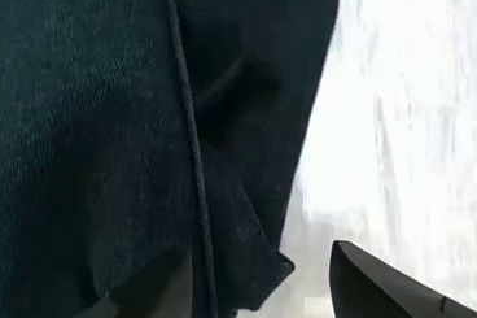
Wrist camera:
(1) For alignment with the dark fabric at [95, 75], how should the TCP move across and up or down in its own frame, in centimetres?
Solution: Left by 5 centimetres, then up by 4 centimetres
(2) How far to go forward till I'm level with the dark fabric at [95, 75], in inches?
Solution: ~2 inches
